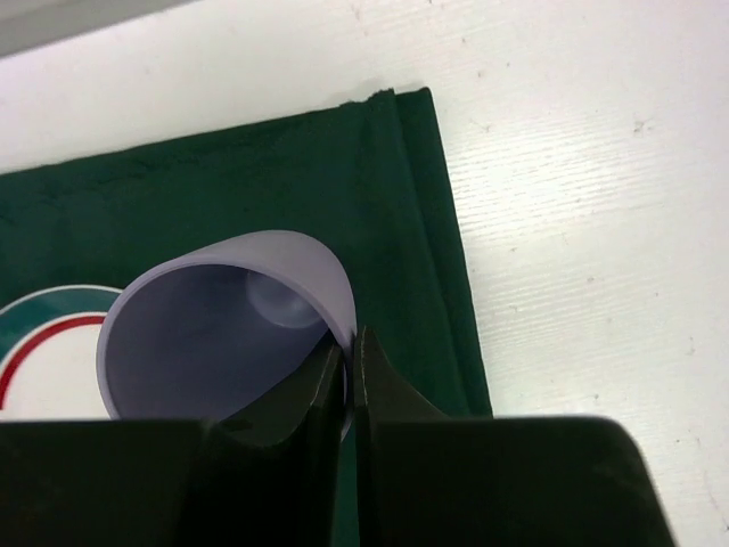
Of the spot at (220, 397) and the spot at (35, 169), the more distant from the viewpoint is the spot at (35, 169).
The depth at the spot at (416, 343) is 26.7 cm.
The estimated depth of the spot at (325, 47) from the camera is 26.8 cm.
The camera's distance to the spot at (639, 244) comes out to 26.5 cm.
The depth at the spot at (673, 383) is 27.0 cm.
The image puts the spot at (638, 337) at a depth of 26.9 cm.
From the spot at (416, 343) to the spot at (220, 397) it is 13.1 cm.
